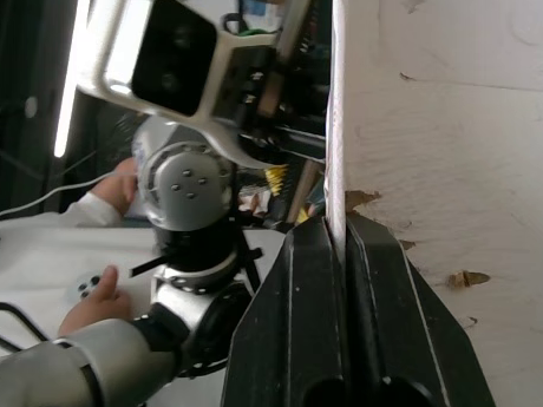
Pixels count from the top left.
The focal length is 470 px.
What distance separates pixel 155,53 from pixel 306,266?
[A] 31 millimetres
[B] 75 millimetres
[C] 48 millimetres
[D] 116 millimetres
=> D
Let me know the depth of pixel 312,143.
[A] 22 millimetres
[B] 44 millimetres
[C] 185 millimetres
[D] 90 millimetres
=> C
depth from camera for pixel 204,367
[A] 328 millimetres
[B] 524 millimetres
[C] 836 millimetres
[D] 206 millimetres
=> A
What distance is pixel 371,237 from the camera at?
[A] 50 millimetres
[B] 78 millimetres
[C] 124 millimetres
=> B
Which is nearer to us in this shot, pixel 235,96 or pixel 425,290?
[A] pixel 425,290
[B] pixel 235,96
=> A
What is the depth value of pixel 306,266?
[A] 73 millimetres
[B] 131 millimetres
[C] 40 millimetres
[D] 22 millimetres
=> A
